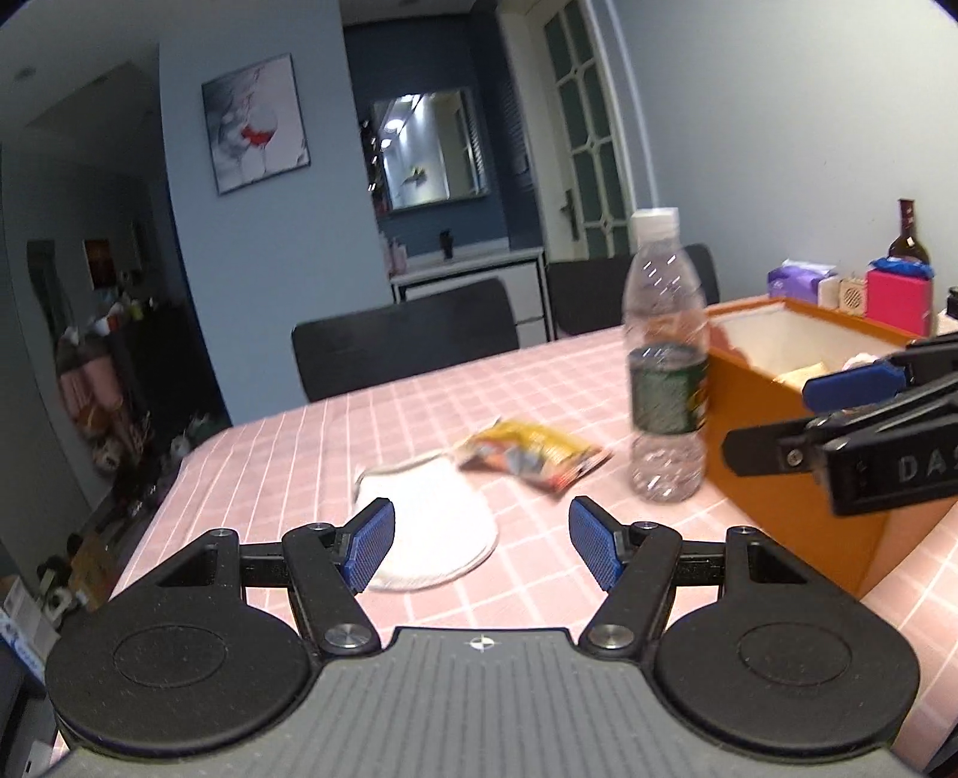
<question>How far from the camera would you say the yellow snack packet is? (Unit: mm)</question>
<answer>381</answer>
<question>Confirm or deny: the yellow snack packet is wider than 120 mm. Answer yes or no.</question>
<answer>No.</answer>
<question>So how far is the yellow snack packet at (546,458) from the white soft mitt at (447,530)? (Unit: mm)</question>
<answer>105</answer>
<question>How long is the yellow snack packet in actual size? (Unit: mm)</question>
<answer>119</answer>
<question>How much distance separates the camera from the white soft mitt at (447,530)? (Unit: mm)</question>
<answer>359</answer>
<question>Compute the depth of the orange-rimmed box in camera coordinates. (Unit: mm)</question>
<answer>448</answer>
